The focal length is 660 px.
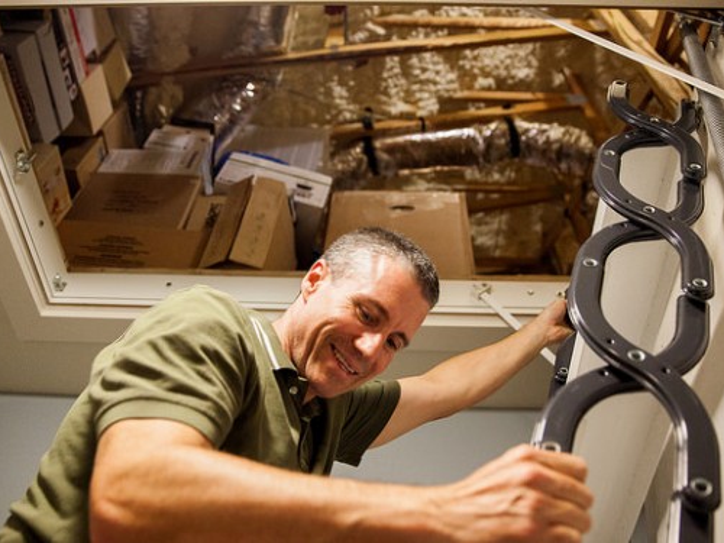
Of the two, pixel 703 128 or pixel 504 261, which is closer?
pixel 703 128

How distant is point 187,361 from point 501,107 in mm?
2266

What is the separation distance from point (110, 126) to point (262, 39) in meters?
0.73

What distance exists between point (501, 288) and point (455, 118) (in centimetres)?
136

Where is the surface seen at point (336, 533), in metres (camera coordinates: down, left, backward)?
(0.27, 0.03, -0.69)

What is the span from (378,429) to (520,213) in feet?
6.82

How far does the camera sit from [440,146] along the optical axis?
272 cm

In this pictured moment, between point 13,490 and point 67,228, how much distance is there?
71cm

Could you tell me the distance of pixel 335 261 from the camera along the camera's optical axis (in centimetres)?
111

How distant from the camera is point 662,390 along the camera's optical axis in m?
0.64

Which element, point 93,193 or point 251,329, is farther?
point 93,193

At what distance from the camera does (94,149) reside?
7.52 ft

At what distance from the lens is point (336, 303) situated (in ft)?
3.48

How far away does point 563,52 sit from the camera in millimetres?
2823

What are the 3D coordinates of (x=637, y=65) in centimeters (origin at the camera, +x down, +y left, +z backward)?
(-67, -89, -210)

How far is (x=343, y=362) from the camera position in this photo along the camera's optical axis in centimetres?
108

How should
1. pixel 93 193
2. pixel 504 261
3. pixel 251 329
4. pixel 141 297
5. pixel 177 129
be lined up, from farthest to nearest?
pixel 504 261, pixel 177 129, pixel 93 193, pixel 141 297, pixel 251 329

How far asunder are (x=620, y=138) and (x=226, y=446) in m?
0.76

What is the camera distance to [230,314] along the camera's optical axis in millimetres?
995

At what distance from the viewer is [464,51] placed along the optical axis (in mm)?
2878

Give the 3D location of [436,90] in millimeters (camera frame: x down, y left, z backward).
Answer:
(-825, -340, -2984)

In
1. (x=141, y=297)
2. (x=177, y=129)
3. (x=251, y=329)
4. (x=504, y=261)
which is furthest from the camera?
(x=504, y=261)

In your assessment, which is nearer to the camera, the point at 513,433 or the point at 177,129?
the point at 513,433
